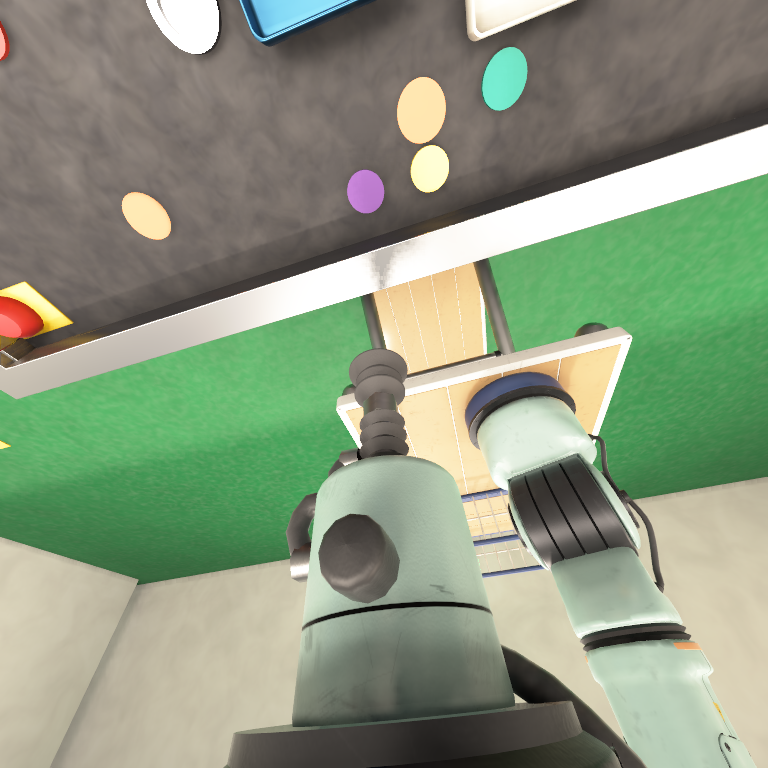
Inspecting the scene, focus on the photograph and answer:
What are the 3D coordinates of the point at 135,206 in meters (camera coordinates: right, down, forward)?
(-0.346, -0.247, 0.409)

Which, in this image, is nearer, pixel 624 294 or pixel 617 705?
pixel 617 705

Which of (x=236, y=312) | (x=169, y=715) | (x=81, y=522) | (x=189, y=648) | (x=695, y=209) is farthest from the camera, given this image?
(x=189, y=648)

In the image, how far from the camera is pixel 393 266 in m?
0.430

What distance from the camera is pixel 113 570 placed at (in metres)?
3.613

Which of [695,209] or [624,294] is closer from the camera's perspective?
[695,209]

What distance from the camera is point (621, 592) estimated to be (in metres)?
0.281

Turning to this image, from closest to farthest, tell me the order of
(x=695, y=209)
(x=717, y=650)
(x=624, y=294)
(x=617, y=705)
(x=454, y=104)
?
(x=617, y=705) < (x=454, y=104) < (x=695, y=209) < (x=624, y=294) < (x=717, y=650)

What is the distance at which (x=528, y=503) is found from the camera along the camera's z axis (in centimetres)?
36.2

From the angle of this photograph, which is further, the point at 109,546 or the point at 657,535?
the point at 109,546

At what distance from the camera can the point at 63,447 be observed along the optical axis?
1.998m

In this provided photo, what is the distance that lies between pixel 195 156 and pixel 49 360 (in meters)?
0.434

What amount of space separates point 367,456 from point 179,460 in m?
2.638

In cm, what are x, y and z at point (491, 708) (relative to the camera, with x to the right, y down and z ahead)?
(1.6, 4.8, 4.4)

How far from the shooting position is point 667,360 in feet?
5.892

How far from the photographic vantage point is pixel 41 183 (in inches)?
15.27

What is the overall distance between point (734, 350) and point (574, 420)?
2.309 m

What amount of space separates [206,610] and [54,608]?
56.59 inches

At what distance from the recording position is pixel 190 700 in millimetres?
2981

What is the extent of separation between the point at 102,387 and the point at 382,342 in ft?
5.647

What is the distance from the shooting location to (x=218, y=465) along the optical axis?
7.386 feet

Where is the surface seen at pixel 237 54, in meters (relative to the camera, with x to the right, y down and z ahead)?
(-0.161, -0.363, 0.323)

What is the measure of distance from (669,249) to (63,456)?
12.451 ft
